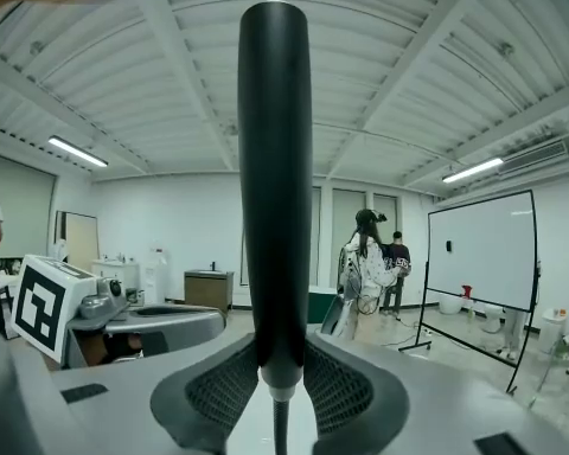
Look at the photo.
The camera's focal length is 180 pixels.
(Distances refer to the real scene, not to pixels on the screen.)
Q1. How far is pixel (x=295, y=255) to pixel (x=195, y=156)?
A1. 545 cm.

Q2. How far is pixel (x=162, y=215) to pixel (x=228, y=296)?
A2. 310 cm.

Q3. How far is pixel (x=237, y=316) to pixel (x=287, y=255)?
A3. 484 cm.

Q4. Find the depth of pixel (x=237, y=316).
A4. 417 cm.

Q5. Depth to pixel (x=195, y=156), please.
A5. 451 cm.

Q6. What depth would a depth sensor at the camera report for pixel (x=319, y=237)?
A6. 491 cm.

